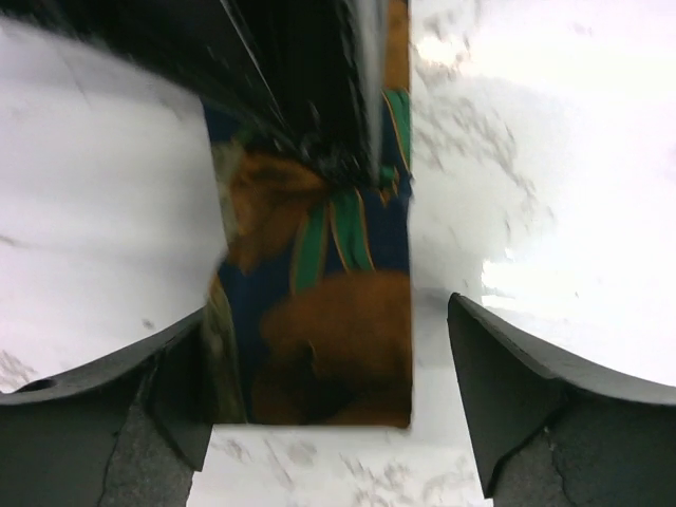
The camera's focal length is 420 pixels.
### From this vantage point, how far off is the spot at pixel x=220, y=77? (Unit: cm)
approx. 9.9 centimetres

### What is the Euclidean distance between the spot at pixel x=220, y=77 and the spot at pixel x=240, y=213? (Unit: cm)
approx. 3.9 centimetres

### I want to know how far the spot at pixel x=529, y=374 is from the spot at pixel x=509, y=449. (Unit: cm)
approx. 2.3 centimetres

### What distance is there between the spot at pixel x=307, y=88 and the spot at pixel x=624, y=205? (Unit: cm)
approx. 11.3 centimetres

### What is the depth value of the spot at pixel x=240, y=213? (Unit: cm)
approx. 12.3 centimetres

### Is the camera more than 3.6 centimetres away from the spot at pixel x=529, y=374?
yes

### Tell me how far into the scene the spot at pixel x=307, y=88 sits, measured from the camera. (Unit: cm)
approx. 9.7 centimetres

